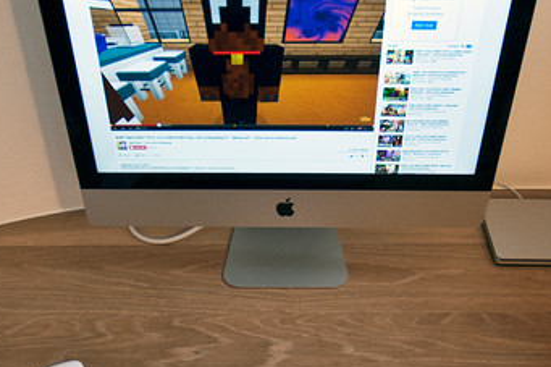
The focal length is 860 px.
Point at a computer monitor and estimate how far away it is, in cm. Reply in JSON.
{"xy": [285, 75], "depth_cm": 94.4}
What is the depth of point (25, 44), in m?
1.049
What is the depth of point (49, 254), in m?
1.173
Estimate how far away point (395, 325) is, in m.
1.067
